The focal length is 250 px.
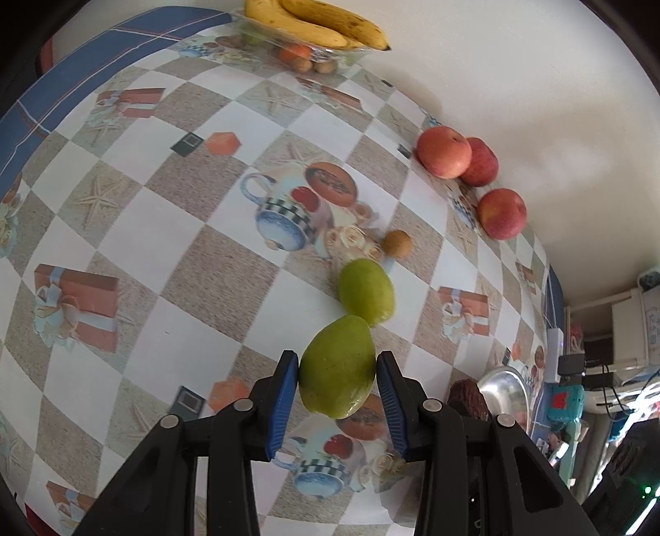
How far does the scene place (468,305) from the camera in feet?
0.832

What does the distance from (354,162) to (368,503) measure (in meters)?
0.318

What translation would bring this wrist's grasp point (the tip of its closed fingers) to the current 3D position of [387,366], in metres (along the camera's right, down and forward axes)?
(0.022, -0.003, -0.029)

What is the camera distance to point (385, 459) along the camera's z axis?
181mm

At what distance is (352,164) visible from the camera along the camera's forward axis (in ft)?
0.725

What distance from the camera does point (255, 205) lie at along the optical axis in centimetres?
17.6

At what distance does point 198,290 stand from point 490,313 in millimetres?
307

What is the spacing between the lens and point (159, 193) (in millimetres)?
145

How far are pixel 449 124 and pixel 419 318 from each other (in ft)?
1.145

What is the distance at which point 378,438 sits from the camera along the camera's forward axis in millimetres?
183

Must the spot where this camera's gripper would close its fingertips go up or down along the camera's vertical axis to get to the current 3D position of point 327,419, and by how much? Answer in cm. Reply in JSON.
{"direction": "down", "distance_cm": 6.0}

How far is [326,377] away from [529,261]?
0.471 m

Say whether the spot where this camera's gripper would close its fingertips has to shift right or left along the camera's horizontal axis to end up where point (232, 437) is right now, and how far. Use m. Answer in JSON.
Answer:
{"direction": "left", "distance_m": 0.029}

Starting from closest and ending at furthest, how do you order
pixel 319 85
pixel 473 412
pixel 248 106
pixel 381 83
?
pixel 473 412, pixel 248 106, pixel 319 85, pixel 381 83

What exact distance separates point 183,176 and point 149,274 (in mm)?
79

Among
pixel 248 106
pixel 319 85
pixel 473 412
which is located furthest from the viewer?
pixel 319 85

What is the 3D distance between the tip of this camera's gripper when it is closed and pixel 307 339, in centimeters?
4.9

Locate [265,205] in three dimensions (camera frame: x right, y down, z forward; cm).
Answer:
(-5.2, -6.4, 17.9)

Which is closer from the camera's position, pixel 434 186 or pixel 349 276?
pixel 349 276

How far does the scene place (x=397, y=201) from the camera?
23.4 centimetres

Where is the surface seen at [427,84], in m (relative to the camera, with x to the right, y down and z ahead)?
(0.148, -0.329, 0.284)

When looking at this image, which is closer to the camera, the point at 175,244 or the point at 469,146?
the point at 175,244

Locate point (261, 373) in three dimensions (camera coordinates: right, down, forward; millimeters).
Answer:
(-48, 55, 157)

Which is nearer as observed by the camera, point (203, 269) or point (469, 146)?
point (203, 269)

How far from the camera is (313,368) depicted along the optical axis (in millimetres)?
113

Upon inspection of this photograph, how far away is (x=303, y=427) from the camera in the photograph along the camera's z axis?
0.160m

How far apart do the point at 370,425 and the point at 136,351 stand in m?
0.180
